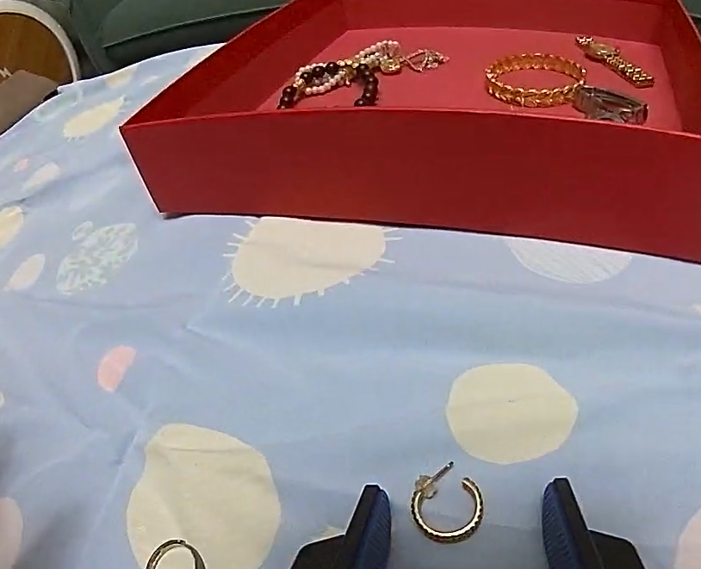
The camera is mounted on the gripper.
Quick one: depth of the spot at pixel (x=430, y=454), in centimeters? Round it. Roughly 13 cm from the viewpoint.
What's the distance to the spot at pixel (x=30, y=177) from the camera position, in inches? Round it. Estimated at 14 in.
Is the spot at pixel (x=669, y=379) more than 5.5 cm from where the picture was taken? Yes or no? Yes
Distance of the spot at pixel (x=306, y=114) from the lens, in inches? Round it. 7 in from the camera.
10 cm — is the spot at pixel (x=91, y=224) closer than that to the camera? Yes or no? No
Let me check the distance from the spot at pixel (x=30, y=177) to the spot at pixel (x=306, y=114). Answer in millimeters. approx 297 mm
